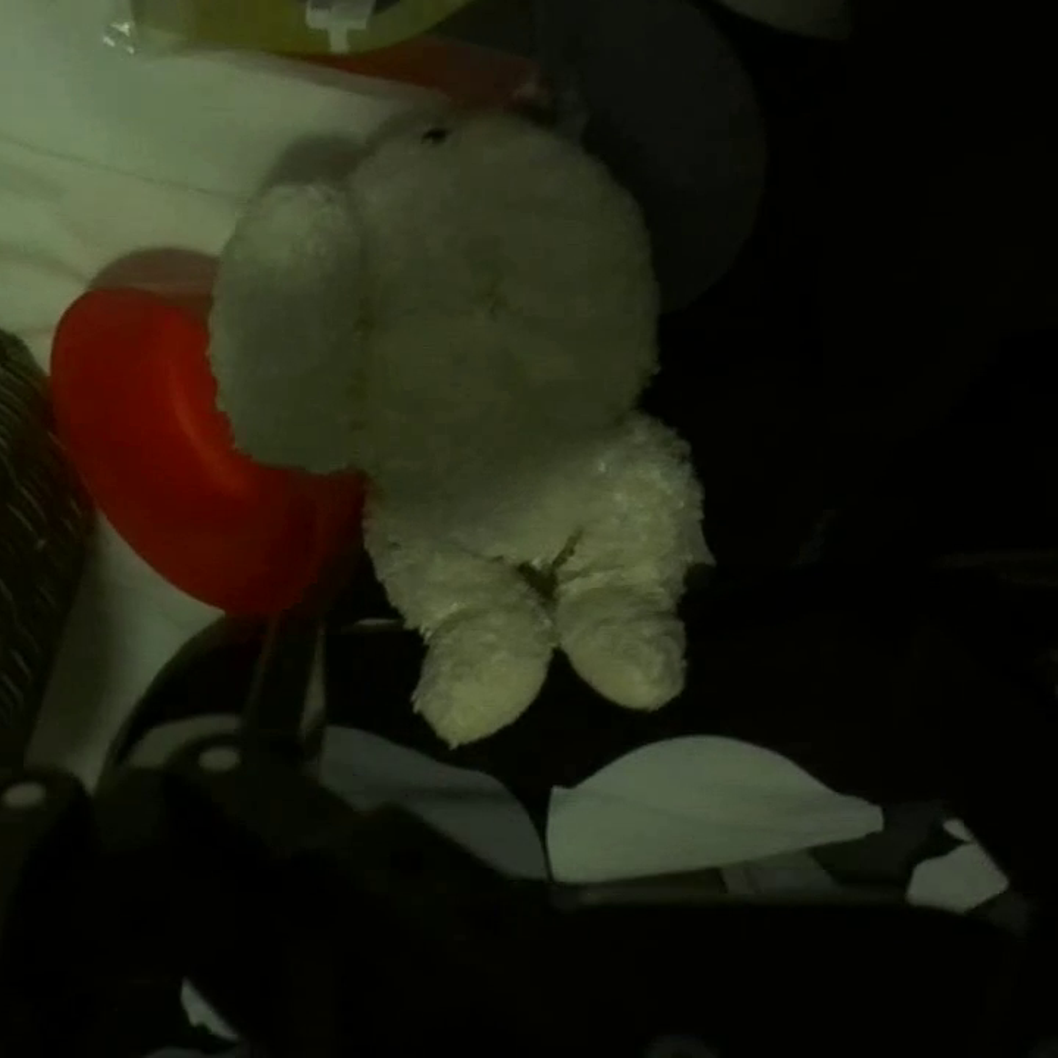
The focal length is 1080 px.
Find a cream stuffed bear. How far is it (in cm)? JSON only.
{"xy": [435, 284], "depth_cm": 27.2}
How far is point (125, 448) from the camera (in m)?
0.387
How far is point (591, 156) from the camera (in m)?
0.262
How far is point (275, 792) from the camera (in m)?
0.109
